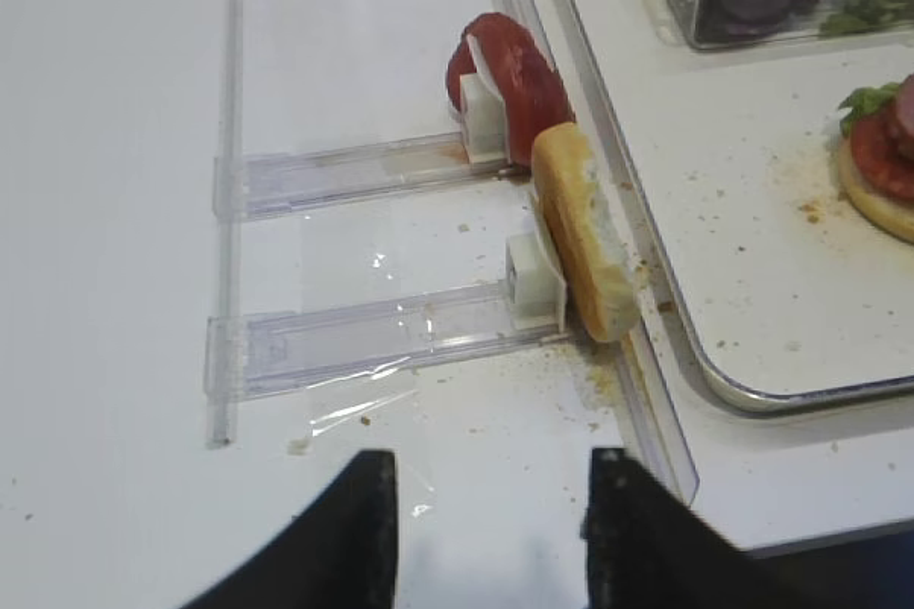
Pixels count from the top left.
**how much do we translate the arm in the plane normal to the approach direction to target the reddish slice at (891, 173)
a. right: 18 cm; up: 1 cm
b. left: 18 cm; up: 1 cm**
a

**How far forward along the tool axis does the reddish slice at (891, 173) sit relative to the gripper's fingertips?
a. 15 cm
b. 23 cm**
b

